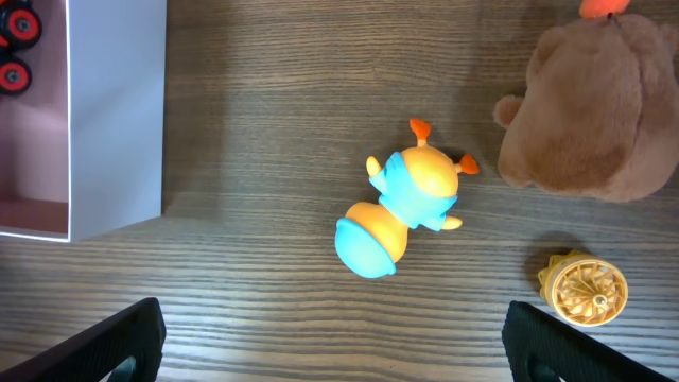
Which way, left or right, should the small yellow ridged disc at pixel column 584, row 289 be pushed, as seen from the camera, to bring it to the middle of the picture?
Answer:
left
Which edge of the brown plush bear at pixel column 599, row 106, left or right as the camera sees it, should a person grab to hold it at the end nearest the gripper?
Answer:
left
